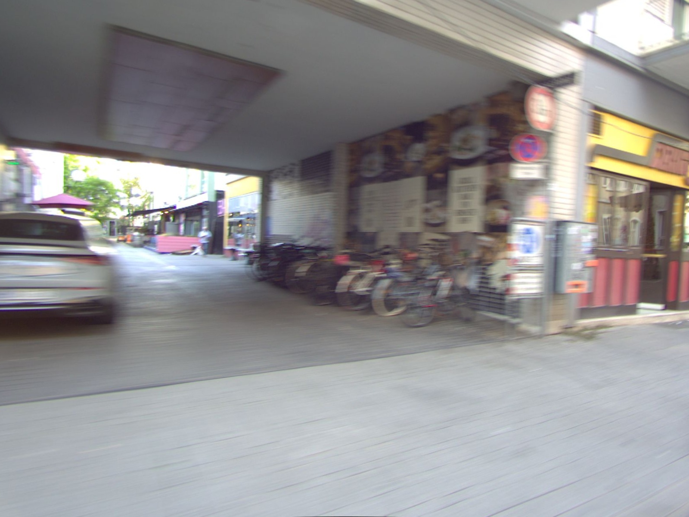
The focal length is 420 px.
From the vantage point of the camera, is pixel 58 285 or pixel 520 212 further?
pixel 520 212

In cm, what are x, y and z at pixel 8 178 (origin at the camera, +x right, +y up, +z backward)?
(-1091, 251, -1391)

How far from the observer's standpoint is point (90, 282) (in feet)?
16.1

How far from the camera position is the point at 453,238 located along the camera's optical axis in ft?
27.8

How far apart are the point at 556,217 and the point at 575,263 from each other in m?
0.75

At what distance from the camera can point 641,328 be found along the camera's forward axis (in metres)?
7.35

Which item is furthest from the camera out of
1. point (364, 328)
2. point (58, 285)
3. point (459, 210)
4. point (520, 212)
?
point (459, 210)

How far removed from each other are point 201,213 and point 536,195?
2672cm

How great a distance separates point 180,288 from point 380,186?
208 inches

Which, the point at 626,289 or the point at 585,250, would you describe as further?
the point at 626,289

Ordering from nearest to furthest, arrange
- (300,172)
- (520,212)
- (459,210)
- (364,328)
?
1. (364,328)
2. (520,212)
3. (459,210)
4. (300,172)

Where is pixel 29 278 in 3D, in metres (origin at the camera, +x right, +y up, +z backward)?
(-3.36, -0.20, -4.56)

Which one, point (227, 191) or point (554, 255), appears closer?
point (554, 255)

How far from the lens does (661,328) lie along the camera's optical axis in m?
7.63

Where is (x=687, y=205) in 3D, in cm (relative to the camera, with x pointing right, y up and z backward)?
(834, 124, -1023)

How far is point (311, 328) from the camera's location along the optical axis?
613 cm

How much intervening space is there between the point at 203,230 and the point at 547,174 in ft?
71.8

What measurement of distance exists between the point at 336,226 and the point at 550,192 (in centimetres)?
666

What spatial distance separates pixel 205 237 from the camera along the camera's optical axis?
25062mm

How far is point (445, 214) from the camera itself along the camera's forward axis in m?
8.64

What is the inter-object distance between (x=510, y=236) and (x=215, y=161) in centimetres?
1303

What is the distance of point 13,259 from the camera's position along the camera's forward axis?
4547 millimetres

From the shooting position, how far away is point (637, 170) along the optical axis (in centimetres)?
792
